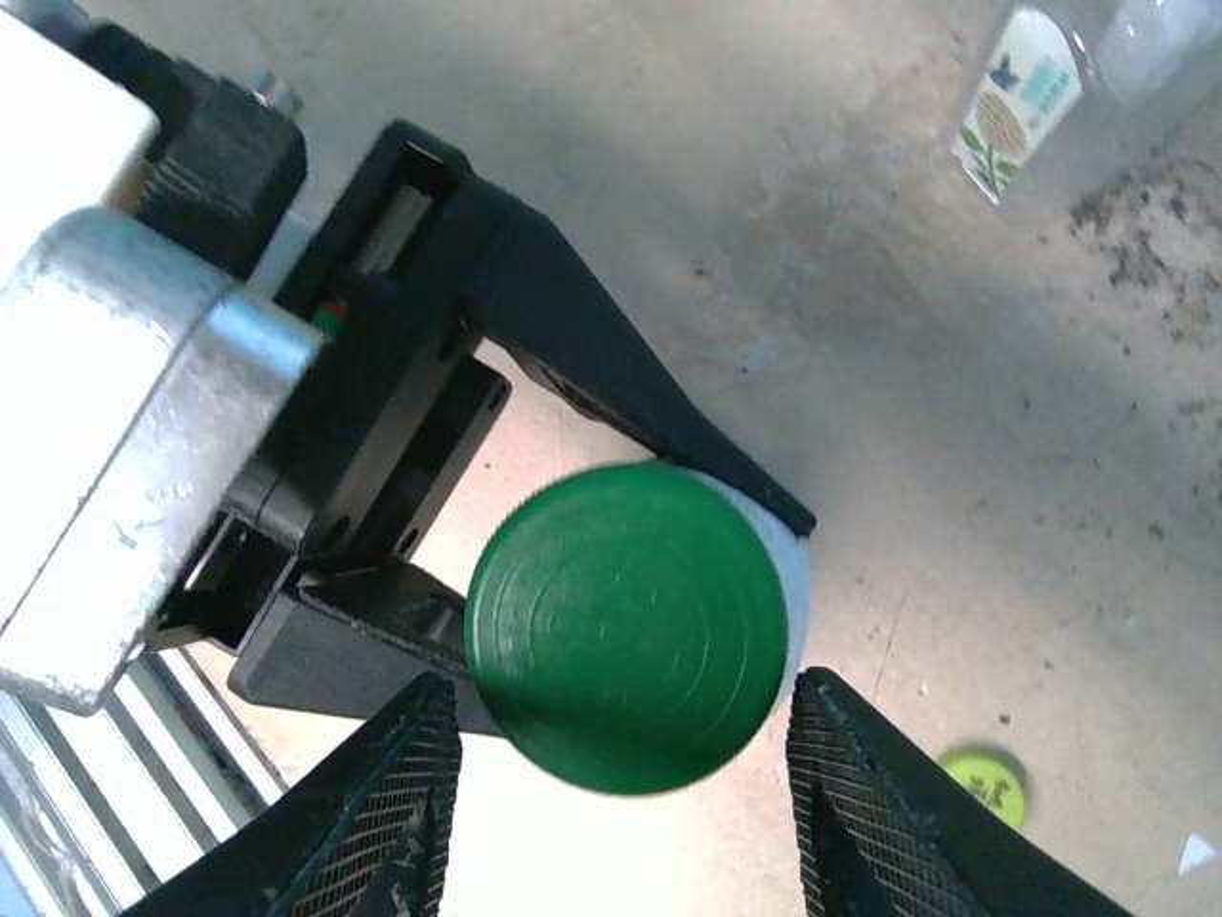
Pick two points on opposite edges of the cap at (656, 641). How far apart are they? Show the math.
Actual span ≈ 4.1 cm
Endpoints: (498, 526), (764, 720)
Span in the image = √((764 − 498)² + (720 − 526)²) = 329 px
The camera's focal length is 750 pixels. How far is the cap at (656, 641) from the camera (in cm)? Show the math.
Distance = focal length × actual span ÷ span in the image = 750 × 4.1 ÷ 329 = 9.3 cm
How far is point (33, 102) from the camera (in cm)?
6.6
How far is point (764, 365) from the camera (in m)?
0.295
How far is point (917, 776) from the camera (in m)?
0.065
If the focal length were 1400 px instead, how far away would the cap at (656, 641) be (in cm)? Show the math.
Distance = focal length × actual span ÷ span in the image = 1400 × 4.1 ÷ 329 = 17.4 cm
